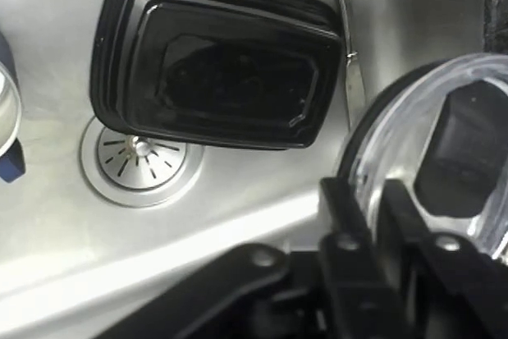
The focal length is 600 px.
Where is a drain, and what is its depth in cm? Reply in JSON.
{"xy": [139, 169], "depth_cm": 57.2}
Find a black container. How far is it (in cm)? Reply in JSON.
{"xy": [220, 54], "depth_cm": 49.3}
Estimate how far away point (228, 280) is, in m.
0.11
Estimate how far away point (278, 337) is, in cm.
12.2
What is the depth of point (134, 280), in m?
0.61
